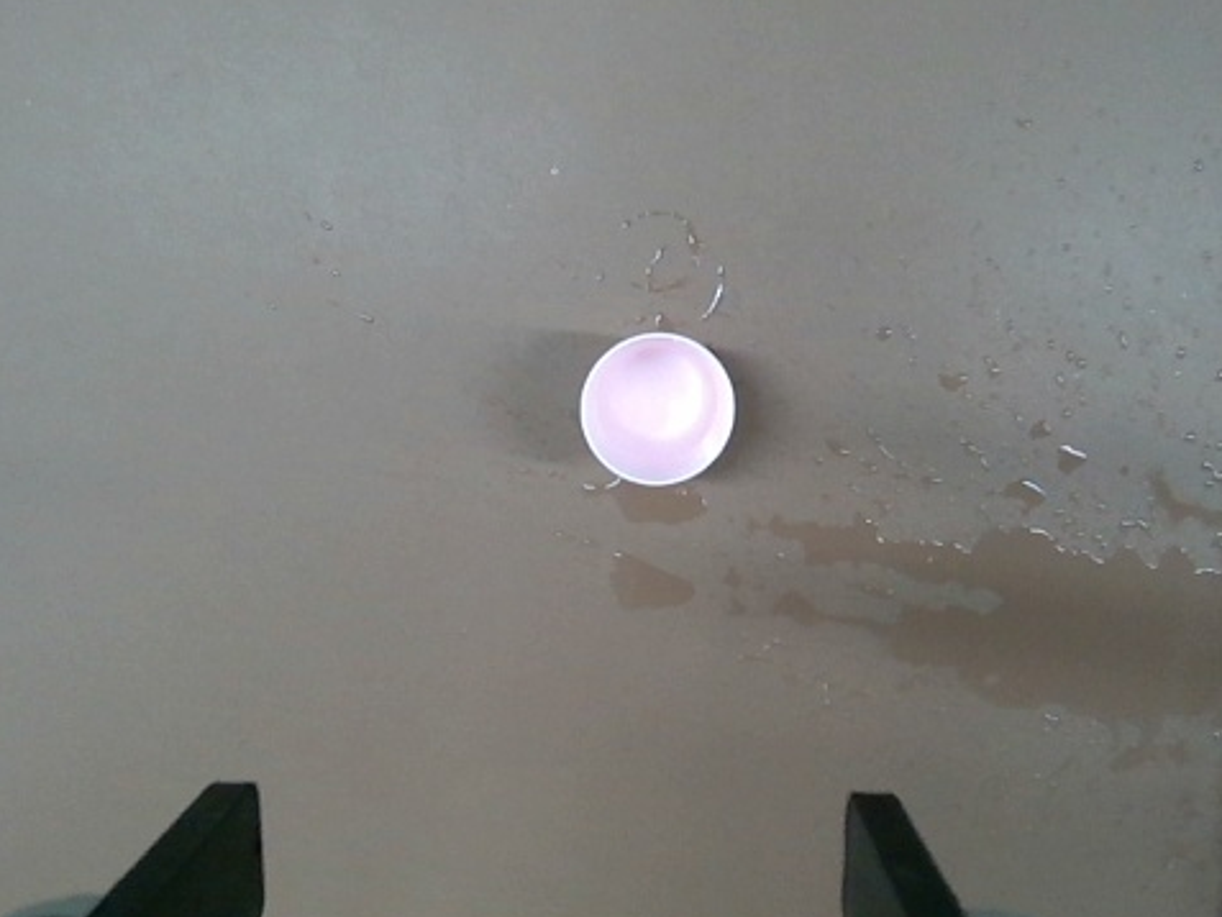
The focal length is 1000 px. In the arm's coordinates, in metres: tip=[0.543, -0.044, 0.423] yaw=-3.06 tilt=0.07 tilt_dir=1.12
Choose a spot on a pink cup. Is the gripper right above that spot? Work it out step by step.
Pink cup: at (657, 398)
Spot straight below the gripper: (625, 471)
Error right in the image ≈ 0.020 m
Error up in the image ≈ 0.045 m
Image right, in the arm's axes = (cos(yaw), sin(yaw)) = (cos(-3.06), sin(-3.06)) = (-0.997, -0.082)
Image up, in the arm's axes = (-sin(yaw), cos(yaw)) = (0.082, -0.997)
Move = error right × image right + error up × image up = 0.020 × (-0.997, -0.082) + 0.045 × (0.082, -0.997) = (-0.016, -0.047) m
Target = tip + move = (0.543, -0.044) + (-0.016, -0.047) = (0.527, -0.091) m
Distance to move = √((-0.016)² + (-0.047)²) = 0.050 m
Lined up (within 0.02 m)? 0.050 ≥ 0.02, so no
